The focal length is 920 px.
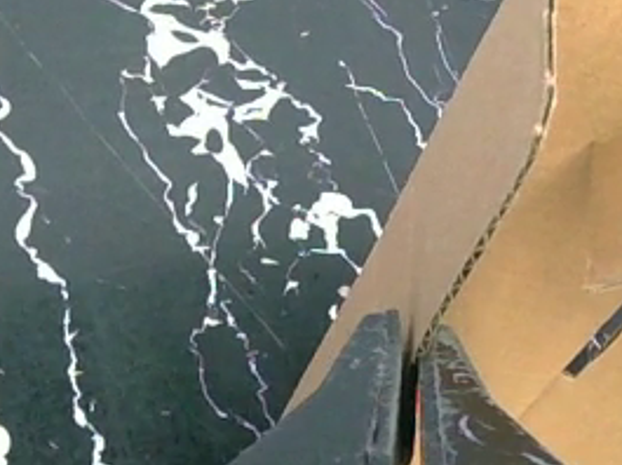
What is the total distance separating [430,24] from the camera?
350 millimetres

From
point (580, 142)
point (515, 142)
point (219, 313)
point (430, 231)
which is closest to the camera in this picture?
point (515, 142)

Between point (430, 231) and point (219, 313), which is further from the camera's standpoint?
point (219, 313)

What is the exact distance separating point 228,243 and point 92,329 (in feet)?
0.160

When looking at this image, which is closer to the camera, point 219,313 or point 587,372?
point 587,372

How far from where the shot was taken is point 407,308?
0.138 metres

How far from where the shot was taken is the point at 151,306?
282mm

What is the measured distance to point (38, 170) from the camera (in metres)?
0.295

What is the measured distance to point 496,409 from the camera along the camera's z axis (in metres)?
0.102

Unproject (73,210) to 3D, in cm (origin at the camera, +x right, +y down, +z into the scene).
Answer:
(-7.2, -0.7, 29.2)

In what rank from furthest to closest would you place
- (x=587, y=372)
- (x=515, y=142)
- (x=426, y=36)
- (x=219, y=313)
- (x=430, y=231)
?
(x=426, y=36) > (x=219, y=313) > (x=587, y=372) > (x=430, y=231) > (x=515, y=142)

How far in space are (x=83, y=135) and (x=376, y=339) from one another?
0.194 m

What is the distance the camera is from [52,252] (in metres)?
0.285

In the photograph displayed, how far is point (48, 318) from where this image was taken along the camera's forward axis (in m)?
0.276

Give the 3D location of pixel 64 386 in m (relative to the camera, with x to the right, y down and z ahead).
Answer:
(-0.068, 0.043, 0.268)

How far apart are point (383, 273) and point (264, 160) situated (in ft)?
0.525

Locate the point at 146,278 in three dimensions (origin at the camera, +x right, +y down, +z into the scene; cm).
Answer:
(-4.9, 1.4, 28.6)

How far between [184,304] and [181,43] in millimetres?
97

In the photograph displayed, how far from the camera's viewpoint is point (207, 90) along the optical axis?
31.9 centimetres

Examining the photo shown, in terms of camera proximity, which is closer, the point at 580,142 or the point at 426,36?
the point at 580,142

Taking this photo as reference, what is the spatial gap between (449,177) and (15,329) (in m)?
0.174

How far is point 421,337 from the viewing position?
0.129m

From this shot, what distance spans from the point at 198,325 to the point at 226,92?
0.085 m
